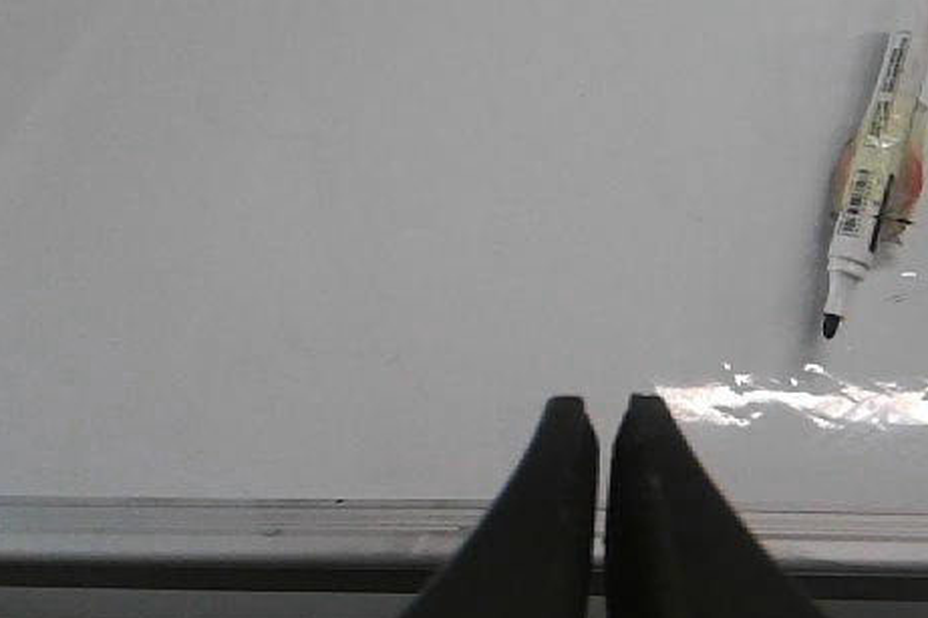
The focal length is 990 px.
Would moving the gripper 89 mm in its pointing direction leave it still before the marker? (yes/no)
Answer: yes
